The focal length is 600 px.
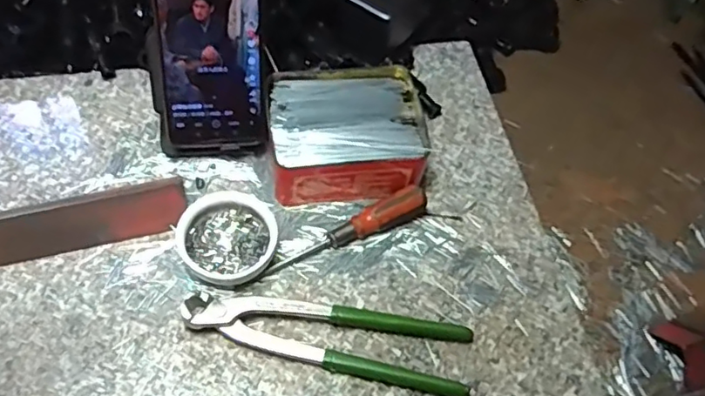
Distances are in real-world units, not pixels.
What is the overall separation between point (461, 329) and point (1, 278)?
0.340 metres

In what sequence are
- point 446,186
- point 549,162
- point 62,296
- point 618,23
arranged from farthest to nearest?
1. point 618,23
2. point 549,162
3. point 446,186
4. point 62,296

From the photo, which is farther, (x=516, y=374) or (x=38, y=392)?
(x=516, y=374)

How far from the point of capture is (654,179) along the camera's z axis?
0.573 metres

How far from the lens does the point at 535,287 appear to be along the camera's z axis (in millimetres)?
462

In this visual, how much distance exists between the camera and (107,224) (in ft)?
1.454

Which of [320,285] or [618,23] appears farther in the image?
[618,23]

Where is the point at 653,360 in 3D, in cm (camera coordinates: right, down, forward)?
(22.3, 12.4, 46.5)

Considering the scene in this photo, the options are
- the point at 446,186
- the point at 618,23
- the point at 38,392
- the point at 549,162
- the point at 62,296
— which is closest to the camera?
the point at 38,392

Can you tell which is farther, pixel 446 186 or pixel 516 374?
pixel 446 186

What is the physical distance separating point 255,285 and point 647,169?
1.233ft

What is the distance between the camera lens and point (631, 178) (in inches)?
22.39

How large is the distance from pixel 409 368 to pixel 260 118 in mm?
225

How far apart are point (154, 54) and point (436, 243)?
0.258m

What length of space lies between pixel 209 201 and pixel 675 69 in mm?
500

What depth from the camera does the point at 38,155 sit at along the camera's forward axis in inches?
19.34

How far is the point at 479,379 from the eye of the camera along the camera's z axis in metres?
0.415

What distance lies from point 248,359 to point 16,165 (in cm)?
26.6

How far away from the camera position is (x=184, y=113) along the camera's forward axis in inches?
18.46

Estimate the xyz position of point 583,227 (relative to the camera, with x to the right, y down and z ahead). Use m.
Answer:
(0.193, 0.027, 0.531)

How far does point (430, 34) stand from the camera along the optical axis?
0.605 m

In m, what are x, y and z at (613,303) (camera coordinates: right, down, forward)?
(0.204, 0.085, 0.492)

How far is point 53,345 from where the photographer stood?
15.54 inches
